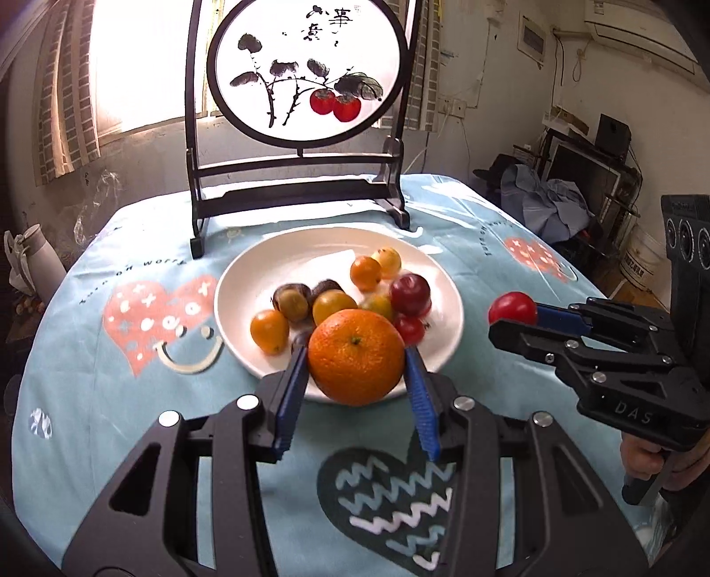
Operator: If I'm looking into the lens and want the pink heart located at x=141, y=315 moved next to the red apple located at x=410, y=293, do I move it to my right or left?
Robot: Left
Operator: With x increasing rightward in the image, would sorting the list [the pink heart, the mandarin located at x=356, y=349] by descending x leave it unchanged?
Robot: No
Operator: With depth measured from the camera, does `depth(the pink heart) < depth(the mandarin located at x=356, y=349)` hold?
Robot: No
